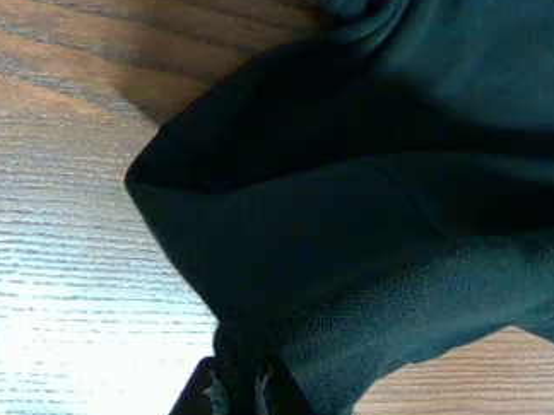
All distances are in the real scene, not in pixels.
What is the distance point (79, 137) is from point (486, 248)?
17.6 cm

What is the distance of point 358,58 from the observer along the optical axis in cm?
23.6

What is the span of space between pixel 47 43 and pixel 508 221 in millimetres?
213

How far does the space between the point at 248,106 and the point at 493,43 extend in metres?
0.115

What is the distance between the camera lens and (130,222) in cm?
22.8

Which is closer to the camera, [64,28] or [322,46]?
[64,28]

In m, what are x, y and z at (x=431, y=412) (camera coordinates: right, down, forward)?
(0.078, 0.104, 0.292)

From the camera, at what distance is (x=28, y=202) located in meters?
0.214

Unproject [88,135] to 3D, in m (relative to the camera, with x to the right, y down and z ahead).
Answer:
(-0.075, -0.029, 0.216)

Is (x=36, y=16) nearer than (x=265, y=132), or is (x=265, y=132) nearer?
(x=36, y=16)

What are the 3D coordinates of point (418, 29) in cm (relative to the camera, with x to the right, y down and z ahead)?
(5.9, -7.6, 23.7)

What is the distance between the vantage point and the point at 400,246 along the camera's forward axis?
0.772 ft

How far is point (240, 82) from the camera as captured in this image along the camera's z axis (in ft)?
0.734

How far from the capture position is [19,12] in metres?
0.199

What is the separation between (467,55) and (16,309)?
22.1 centimetres

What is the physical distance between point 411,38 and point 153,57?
0.358 ft

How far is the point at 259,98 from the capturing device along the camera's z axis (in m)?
0.228

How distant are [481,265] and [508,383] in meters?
0.100

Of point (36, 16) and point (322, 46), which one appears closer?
point (36, 16)

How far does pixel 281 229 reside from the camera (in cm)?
22.4

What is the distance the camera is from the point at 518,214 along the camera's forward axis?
0.263 m
